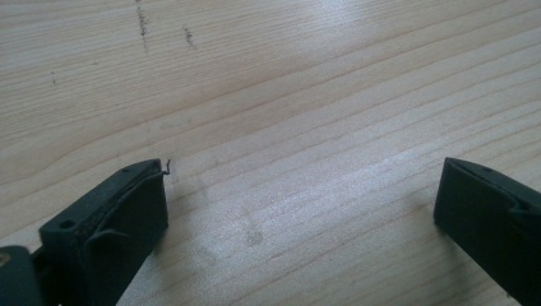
**Question:** What's the spatial distance between the point at [197, 17] and the point at [35, 145]?
a: 47mm
b: 23mm
c: 95mm
**Answer:** c

**Question:** Along the optical axis, what's the offset from the point at [479, 269] to the point at [214, 51]?
a: 87mm
b: 186mm
c: 41mm
**Answer:** c

**Question:** The point at [197, 17] is how far from the camera?
a: 306mm
b: 144mm
**Answer:** b

**Question:** How far is the point at [54, 138] from where the picture was taken?
a: 115mm
b: 80mm
**Answer:** a

**Question:** Estimate depth: the point at [35, 145].
a: 113mm
b: 73mm
c: 275mm
d: 176mm
**Answer:** a

**Question:** Need to know if the point at [387, 185] is further from the camera than the point at [241, 47].
a: No
b: Yes
**Answer:** a

**Question:** What distance is there between the point at [54, 138] and the point at [387, 185]?
a: 136mm
b: 636mm
c: 294mm
d: 63mm
**Answer:** a

